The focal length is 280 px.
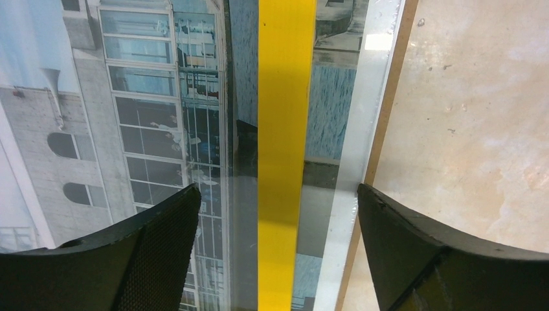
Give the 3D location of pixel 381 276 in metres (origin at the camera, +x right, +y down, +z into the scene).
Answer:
(0.041, 0.048, 0.111)

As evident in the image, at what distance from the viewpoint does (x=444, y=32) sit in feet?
0.377

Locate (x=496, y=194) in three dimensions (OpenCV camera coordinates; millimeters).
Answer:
(111, 20, 142)

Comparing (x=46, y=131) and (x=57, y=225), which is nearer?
(x=46, y=131)

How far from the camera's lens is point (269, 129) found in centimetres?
12.0

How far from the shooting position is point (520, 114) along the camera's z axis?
0.406ft

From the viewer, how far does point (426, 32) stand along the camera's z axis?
0.116 meters

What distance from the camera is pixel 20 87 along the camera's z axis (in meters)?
0.152

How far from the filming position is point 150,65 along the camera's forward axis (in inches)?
5.33

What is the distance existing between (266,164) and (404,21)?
84 mm

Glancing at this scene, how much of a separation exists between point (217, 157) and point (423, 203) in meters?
0.114

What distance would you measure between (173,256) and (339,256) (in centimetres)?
10.2

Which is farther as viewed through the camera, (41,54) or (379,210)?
(41,54)

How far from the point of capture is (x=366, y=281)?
0.589 ft

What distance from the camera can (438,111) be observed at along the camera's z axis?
12.9 cm

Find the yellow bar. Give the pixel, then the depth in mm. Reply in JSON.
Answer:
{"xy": [280, 130], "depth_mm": 120}

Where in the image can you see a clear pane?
(362, 130)

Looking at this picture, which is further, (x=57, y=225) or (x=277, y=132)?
(x=57, y=225)
